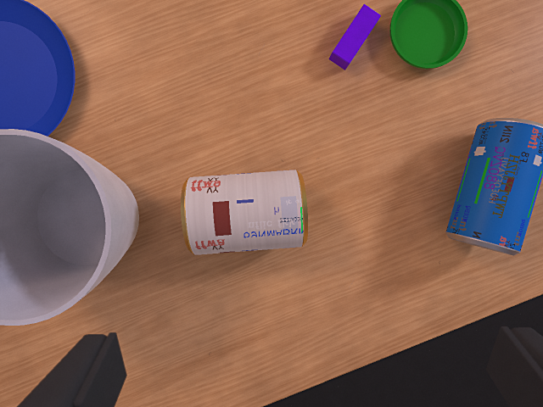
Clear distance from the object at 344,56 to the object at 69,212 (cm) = 24.1
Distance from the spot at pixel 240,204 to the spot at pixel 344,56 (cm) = 18.6
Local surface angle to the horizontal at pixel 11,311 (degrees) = 85
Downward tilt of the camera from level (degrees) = 88
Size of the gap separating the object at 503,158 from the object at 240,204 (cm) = 14.4
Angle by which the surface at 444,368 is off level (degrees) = 0
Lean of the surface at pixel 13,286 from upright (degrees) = 8
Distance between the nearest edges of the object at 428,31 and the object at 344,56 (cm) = 1.3
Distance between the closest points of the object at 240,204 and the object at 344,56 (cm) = 12.2
